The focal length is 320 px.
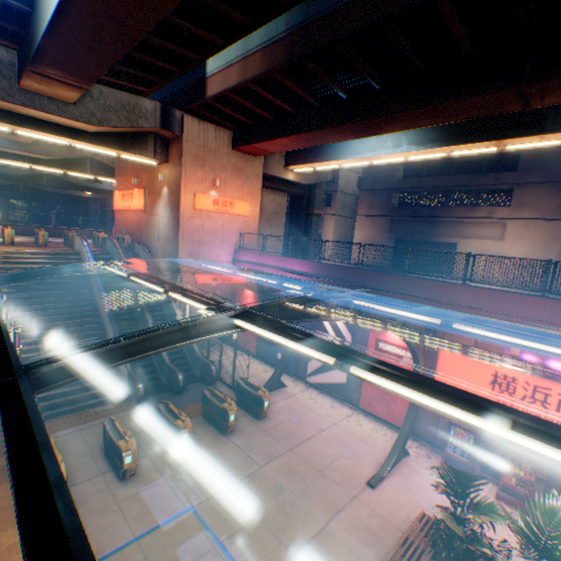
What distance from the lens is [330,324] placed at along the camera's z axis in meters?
17.0

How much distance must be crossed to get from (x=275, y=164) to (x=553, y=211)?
76.1 ft

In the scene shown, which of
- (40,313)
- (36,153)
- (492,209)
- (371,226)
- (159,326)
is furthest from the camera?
(371,226)

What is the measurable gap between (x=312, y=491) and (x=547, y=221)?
29.1m

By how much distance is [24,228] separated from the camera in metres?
30.1

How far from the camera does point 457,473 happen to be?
24.9 feet

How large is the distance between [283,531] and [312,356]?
25.3 feet

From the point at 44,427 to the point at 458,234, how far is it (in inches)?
1399

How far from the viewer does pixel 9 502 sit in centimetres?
914

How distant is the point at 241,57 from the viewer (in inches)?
603

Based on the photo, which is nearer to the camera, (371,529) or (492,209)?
(371,529)

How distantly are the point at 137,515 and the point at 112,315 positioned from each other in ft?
35.4

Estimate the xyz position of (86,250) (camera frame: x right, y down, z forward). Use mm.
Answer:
(-12151, -1881, 19879)

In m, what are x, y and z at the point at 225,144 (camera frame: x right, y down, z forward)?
(-3.68, -9.09, 21.38)

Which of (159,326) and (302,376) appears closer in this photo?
(159,326)

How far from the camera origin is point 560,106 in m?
13.9

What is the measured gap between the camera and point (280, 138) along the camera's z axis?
60.4 ft

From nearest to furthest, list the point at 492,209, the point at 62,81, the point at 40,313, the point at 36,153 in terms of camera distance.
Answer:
the point at 62,81 → the point at 40,313 → the point at 36,153 → the point at 492,209

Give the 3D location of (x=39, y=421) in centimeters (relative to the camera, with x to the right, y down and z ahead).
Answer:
(-206, 121, 267)

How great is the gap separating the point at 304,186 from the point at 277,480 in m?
24.8

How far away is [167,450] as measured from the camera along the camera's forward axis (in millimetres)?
11866

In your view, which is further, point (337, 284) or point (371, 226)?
point (371, 226)

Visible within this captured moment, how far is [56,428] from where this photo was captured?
12510 mm
